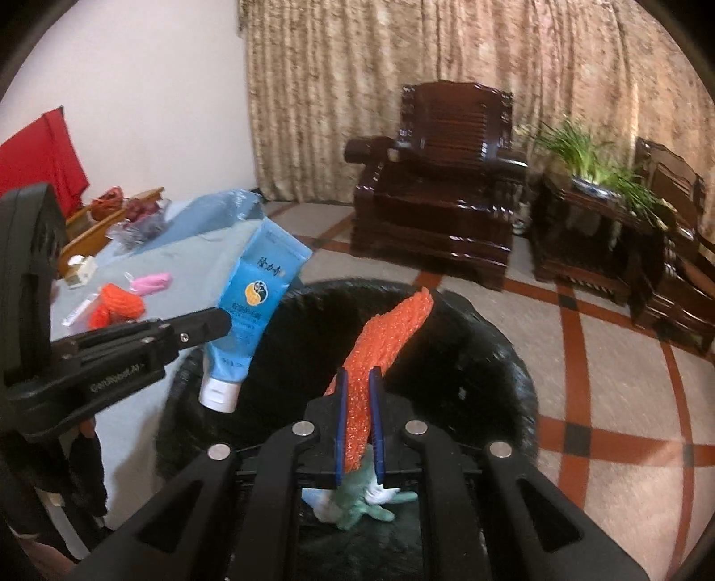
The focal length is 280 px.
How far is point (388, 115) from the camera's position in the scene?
1.637 m

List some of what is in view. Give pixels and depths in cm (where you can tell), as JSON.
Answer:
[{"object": "potted plant", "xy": [595, 166]}, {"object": "white box", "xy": [81, 309]}, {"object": "orange foam net", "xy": [384, 331]}, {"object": "pink wrapper", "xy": [152, 282], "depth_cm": 40.5}, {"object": "blue tube", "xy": [257, 300], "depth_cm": 17.9}, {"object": "orange net ball", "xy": [121, 304]}]

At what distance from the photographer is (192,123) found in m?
1.552

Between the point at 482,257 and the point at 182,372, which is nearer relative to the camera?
the point at 182,372

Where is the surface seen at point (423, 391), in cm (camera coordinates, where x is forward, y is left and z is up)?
(31.1, -7.9, -10.5)

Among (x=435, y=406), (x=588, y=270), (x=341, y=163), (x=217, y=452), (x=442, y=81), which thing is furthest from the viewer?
(x=341, y=163)

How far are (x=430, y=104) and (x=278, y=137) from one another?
1421 mm

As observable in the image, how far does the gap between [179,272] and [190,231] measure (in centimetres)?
30.6

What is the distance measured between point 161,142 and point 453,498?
235.9 cm

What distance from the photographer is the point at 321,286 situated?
0.332 meters

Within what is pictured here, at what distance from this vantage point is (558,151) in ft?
3.220

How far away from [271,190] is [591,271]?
2.693m

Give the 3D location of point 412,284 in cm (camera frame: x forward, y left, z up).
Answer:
(123.6, -24.8, 9.1)

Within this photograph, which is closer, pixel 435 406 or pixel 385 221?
pixel 435 406

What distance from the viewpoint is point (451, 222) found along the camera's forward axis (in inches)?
43.69

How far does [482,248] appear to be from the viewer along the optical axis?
1086mm

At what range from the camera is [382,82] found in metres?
1.480

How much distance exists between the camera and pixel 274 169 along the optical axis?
230.3 centimetres
